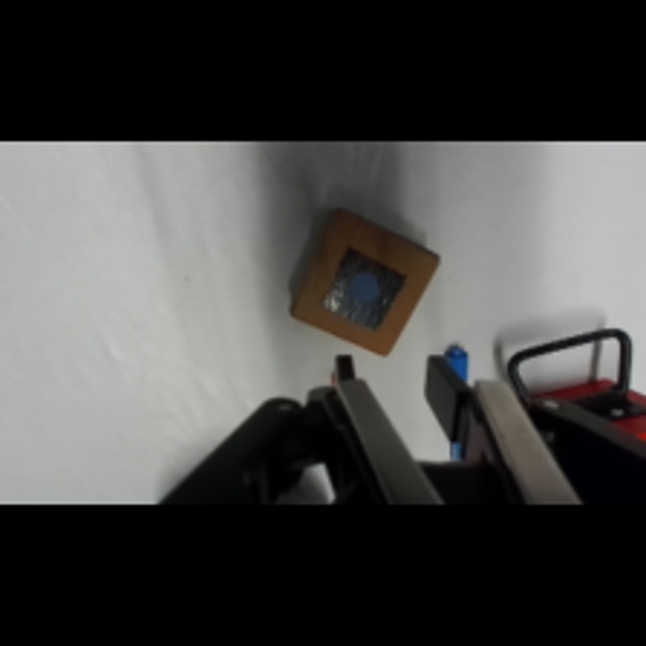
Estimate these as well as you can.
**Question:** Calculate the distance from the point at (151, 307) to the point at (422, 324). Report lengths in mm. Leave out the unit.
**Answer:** 244

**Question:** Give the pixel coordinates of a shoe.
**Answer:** Not visible

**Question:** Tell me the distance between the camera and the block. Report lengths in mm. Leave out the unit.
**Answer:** 272

